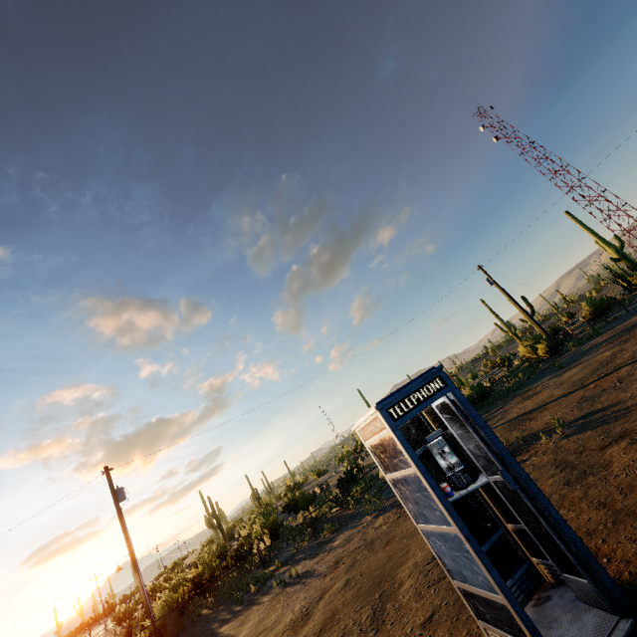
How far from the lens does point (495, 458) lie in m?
3.29

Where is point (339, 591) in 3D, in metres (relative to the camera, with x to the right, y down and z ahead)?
(0.50, 6.37, 7.43)

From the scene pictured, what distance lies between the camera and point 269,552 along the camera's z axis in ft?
52.0

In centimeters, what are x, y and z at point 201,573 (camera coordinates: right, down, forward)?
(-655, 1430, 1784)

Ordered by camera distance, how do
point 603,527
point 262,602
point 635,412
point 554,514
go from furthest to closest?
point 262,602 → point 635,412 → point 603,527 → point 554,514

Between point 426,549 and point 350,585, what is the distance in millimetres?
2135

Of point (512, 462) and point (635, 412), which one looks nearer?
point (512, 462)

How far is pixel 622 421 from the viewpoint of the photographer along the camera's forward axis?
6613 millimetres

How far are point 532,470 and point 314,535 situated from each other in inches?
478

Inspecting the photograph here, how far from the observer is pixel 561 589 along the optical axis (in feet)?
11.1

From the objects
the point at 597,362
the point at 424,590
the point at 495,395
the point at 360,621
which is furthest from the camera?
the point at 495,395

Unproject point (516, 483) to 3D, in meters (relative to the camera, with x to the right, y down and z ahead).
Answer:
(1.98, 1.65, 3.19)

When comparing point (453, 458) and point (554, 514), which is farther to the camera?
point (453, 458)

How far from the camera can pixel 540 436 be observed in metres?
8.77

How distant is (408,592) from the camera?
5.55 metres

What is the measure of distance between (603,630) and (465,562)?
112cm

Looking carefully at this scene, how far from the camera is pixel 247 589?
12.7m

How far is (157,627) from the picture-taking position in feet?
46.1

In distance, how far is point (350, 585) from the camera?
7.38 metres

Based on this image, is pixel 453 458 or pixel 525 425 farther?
pixel 525 425

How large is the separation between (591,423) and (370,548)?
6512mm

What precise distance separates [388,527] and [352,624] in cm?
433

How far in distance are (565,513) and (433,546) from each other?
2.85 metres
